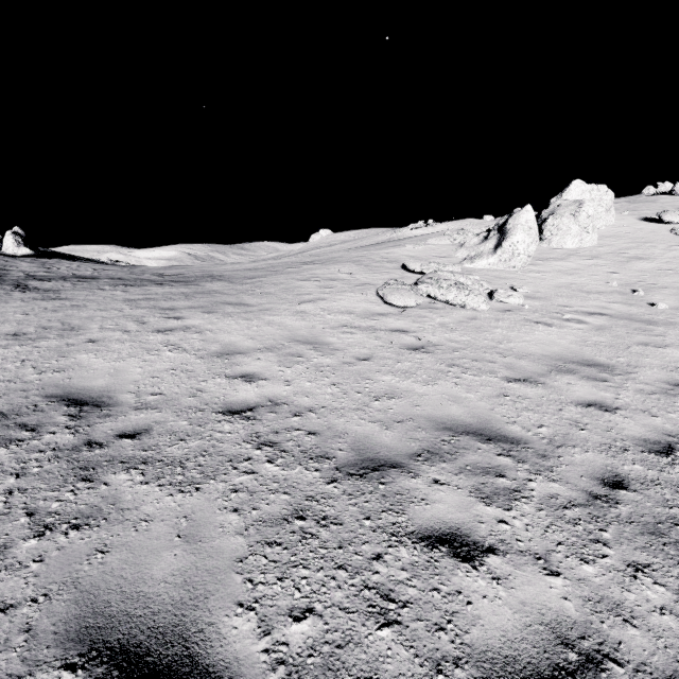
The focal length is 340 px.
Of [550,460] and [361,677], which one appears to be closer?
[361,677]

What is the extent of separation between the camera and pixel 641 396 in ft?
19.5

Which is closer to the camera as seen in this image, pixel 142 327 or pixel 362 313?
pixel 142 327

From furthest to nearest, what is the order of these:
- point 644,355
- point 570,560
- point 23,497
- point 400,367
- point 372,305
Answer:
point 372,305
point 644,355
point 400,367
point 23,497
point 570,560

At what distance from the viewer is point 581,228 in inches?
614

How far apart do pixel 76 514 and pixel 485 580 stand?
12.0 feet

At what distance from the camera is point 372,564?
2.80 metres

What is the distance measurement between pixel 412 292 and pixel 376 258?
6566mm

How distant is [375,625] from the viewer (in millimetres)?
2383

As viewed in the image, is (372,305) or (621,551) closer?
(621,551)

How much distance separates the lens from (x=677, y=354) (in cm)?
753

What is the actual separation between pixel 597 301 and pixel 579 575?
10.8 metres

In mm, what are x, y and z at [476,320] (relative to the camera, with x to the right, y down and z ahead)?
(3718, -502, 9188)

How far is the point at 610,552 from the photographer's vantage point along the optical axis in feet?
10.0

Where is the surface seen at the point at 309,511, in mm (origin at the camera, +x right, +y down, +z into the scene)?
(-292, 1665, 3279)

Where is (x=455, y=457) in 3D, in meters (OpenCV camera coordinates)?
(1.42, 1.45, 4.16)

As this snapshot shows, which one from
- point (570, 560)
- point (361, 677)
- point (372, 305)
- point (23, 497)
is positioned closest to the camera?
point (361, 677)

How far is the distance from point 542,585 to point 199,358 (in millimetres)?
6116

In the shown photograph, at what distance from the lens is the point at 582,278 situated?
42.8 feet

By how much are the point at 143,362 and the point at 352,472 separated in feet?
15.7

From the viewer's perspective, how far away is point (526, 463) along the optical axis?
4152 millimetres

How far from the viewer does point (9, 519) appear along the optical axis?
10.1 ft

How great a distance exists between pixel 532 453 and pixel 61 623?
4823 mm
